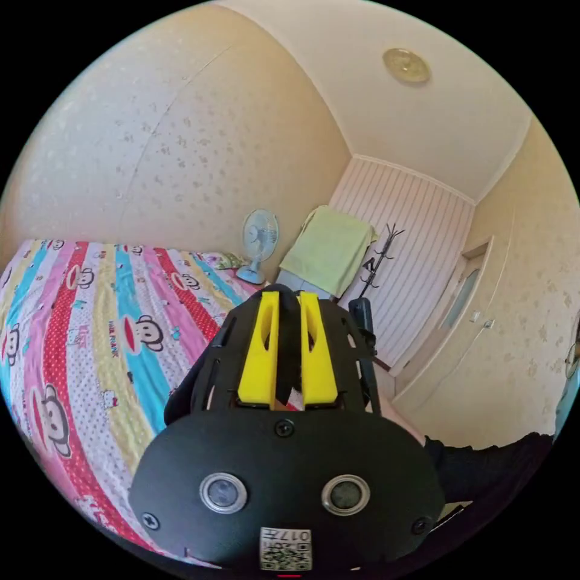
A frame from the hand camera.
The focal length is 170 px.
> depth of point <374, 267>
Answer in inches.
88.6
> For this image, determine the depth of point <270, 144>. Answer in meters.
1.381
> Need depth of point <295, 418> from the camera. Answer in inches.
2.0
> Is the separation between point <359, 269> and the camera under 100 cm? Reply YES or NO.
NO
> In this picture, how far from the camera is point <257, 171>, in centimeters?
151.0
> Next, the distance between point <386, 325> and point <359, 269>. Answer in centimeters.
96.1
